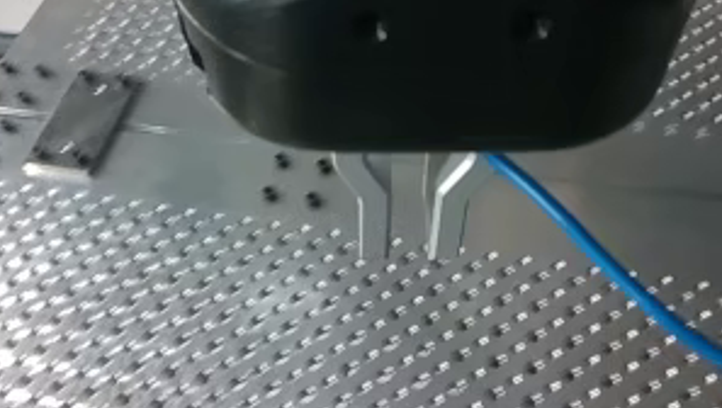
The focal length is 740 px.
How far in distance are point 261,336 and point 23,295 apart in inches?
6.11

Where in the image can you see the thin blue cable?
[652,314]

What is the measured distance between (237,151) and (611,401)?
0.291 m

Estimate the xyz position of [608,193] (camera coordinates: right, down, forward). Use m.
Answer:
(0.159, -0.007, 0.478)

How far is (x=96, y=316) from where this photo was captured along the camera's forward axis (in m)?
0.443

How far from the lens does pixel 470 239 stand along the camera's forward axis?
1.511ft

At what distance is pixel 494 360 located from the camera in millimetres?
414

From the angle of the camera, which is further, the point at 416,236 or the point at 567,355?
the point at 416,236

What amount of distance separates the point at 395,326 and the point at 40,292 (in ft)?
0.725

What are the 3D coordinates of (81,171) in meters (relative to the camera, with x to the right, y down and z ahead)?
(-0.194, -0.023, 0.511)

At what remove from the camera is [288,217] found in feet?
1.575

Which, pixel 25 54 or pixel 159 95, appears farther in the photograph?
pixel 25 54

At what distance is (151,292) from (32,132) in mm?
179

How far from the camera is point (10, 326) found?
44.3 centimetres

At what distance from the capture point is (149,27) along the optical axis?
61.0cm

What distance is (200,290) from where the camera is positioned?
0.449m

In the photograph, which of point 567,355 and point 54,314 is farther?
point 54,314

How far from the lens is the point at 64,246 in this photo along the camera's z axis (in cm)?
47.6
